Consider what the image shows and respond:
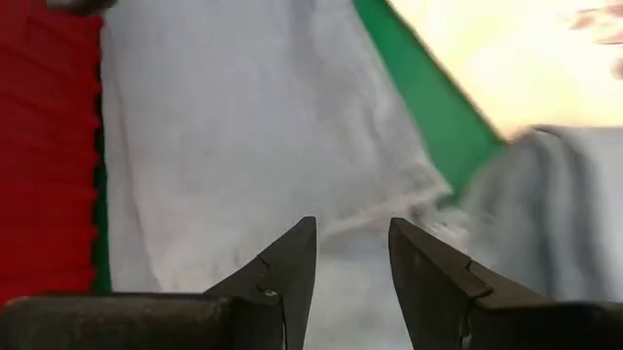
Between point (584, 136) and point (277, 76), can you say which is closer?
point (584, 136)

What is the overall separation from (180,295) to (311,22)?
0.806 feet

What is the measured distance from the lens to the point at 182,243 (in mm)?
229

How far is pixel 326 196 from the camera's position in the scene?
8.43 inches

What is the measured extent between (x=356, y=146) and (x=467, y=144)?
0.071 meters

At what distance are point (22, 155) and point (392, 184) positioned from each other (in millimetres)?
234

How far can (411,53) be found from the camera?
0.220 meters

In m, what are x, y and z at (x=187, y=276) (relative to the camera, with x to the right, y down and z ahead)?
(-0.091, 0.071, 0.224)

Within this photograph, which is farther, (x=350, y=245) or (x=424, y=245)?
(x=350, y=245)

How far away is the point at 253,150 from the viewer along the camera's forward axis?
0.768 ft

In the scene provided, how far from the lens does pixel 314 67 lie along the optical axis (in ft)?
0.773

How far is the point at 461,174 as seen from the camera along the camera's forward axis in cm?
19.8

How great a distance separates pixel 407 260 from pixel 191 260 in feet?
0.606

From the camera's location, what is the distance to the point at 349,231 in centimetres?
20.2

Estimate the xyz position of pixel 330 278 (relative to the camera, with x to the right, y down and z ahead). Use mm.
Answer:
(10, 62, 193)

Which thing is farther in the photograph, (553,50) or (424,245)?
(553,50)

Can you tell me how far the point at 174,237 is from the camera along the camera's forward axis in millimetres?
231
